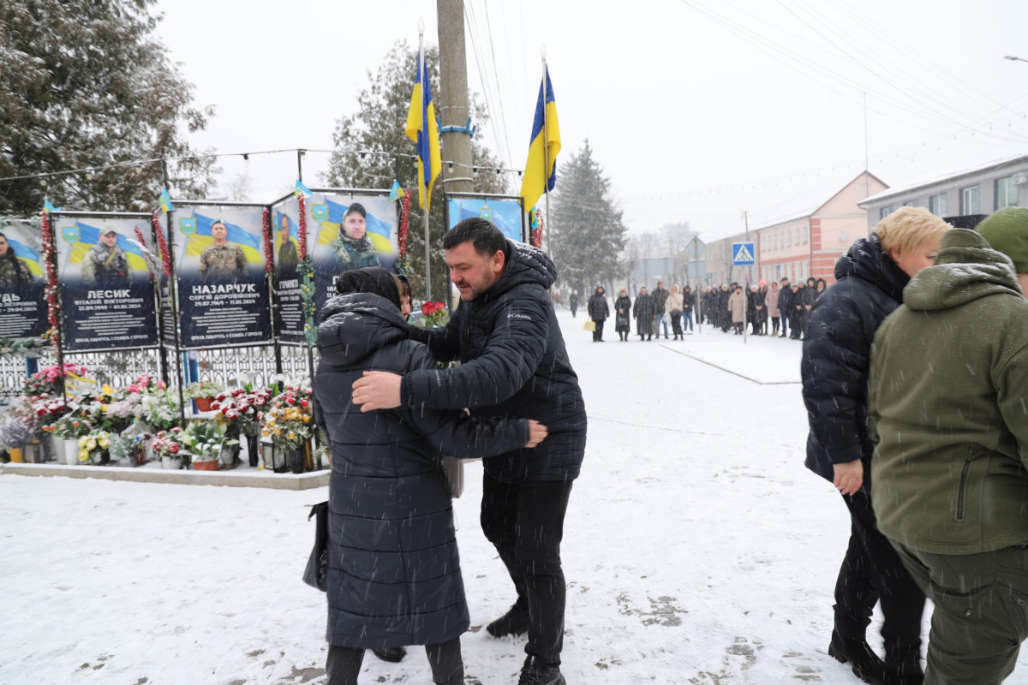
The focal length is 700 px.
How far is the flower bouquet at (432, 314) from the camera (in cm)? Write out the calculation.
Edge pixels: (421, 313), (447, 313)
Physical size ≈ 25.8 cm
Size in the image = 447 - 421 = 26 px
Distance from the camera = focal length * physical size / size in the image = 700 * 25.8 / 26 = 694.6 cm
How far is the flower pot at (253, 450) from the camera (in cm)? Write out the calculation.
Edge pixels: (252, 434), (251, 466)
Physical size ≈ 31.5 cm
Size in the image = sqrt((252 - 251)^2 + (466 - 434)^2) = 32 px
Distance from the camera = focal length * physical size / size in the image = 700 * 31.5 / 32 = 689.1 cm
